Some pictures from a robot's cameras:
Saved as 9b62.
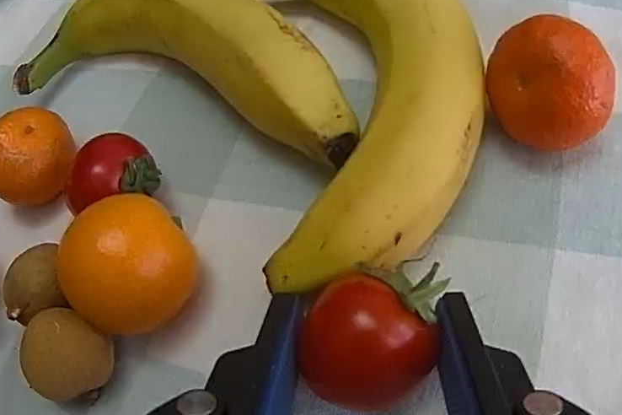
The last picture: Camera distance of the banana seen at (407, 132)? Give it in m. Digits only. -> 0.128
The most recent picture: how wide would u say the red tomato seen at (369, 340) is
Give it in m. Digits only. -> 0.029
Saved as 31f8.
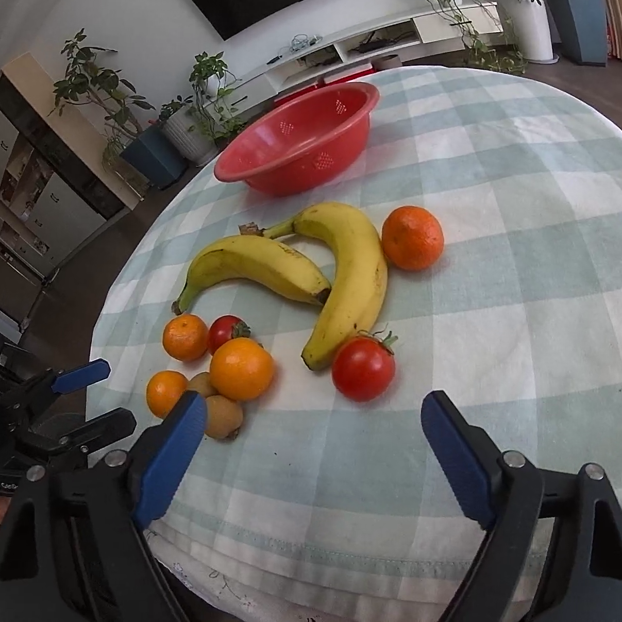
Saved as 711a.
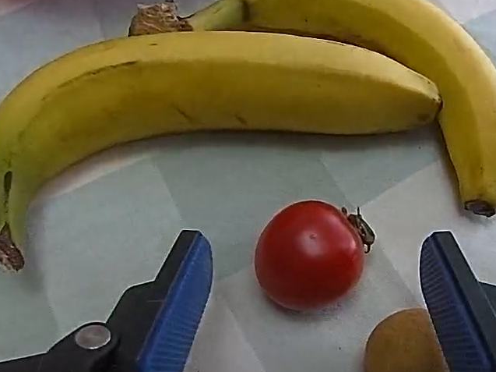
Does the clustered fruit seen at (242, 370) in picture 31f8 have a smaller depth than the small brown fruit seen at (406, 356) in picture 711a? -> No
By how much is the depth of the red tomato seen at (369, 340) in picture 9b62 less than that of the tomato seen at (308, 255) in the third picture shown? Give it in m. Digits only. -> 0.027
